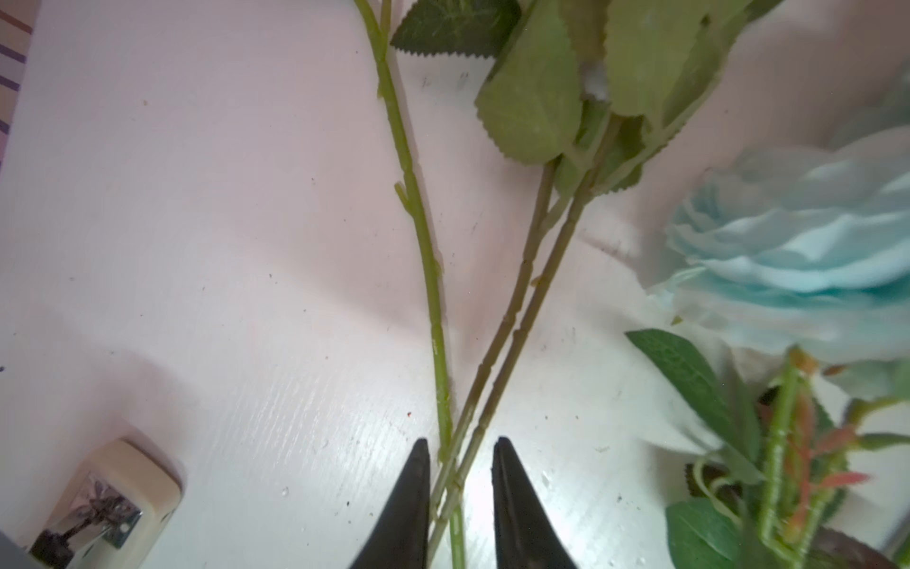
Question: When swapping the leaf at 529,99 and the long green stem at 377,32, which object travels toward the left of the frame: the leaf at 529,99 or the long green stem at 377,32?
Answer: The leaf

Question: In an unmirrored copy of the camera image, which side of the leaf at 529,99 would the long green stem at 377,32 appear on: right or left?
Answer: Left

